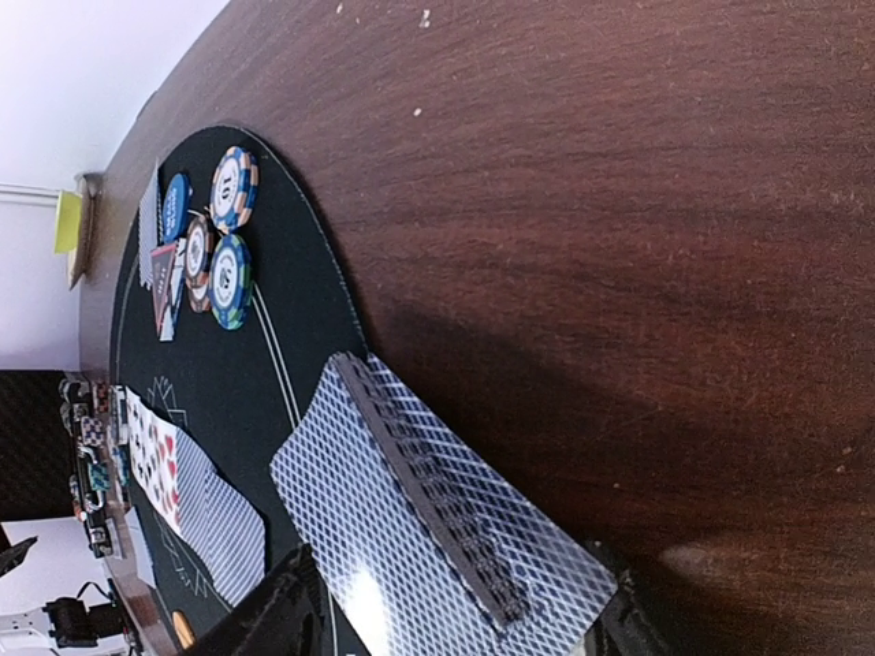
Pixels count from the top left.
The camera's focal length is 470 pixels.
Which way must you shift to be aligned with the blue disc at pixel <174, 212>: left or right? Easy: left.
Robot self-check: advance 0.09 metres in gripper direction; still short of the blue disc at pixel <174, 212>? yes
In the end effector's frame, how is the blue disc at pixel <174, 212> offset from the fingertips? Go 0.174 metres left, 0.049 metres up and 0.200 metres forward.
